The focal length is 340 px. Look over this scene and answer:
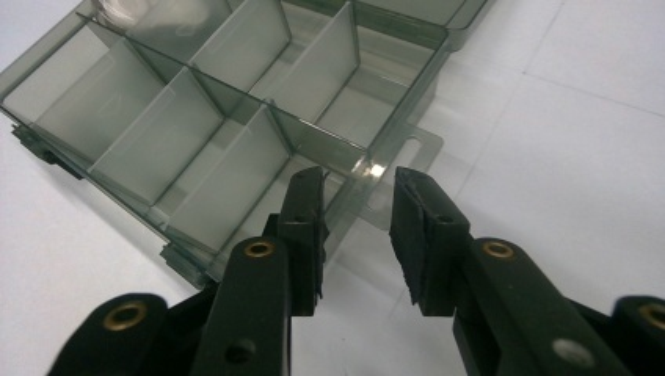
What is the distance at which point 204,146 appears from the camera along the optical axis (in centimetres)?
18.5

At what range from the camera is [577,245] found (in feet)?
0.444

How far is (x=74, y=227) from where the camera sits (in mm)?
180

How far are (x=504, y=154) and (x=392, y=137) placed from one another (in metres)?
0.062

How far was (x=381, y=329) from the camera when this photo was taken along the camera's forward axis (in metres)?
0.135

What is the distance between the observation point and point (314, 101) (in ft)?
0.553

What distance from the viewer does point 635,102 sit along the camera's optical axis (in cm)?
15.5

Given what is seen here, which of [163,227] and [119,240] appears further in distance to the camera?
[119,240]

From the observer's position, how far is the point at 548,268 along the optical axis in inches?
5.27

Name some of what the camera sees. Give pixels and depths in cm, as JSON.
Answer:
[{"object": "compartment box", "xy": [195, 118], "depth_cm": 17.1}]

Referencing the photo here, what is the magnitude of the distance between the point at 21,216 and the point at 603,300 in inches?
11.17

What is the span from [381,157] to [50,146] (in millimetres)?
149

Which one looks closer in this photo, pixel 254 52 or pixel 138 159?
pixel 138 159

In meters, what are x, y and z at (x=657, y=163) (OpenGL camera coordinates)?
(0.137, 0.010, -0.143)

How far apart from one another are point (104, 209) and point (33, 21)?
19.8 cm

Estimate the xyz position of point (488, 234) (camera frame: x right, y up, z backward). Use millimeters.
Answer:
(66, -20, -143)

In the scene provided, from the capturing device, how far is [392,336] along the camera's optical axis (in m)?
0.134

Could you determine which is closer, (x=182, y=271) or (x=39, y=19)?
(x=182, y=271)
